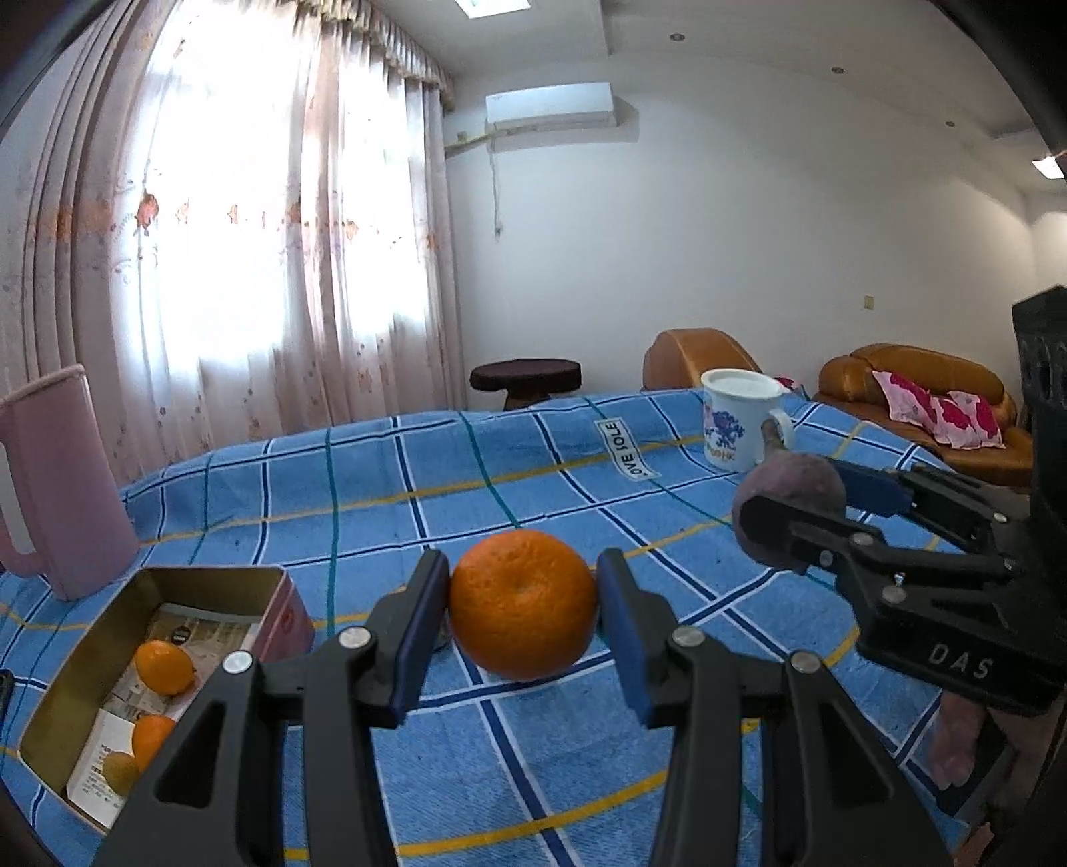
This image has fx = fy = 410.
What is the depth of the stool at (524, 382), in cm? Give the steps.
Real size ~ 55.9 cm
Edge pixels: (476, 390), (580, 373)
Size in pixels = sqrt((580 - 476)**2 + (390 - 373)**2) = 105 px
Distance = focal length * real size / size in pixels = 410 * 55.9 / 105 = 218.3 cm
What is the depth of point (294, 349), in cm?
121.9
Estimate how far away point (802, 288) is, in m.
2.053
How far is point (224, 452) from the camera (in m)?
0.383
